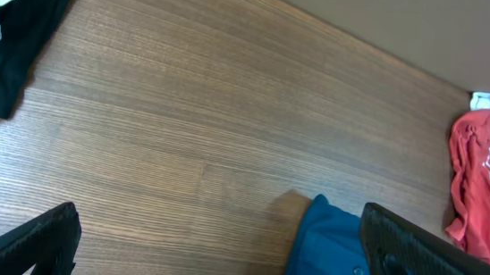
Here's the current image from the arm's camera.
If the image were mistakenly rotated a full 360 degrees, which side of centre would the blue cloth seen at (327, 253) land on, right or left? Right
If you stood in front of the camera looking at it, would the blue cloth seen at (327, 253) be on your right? No
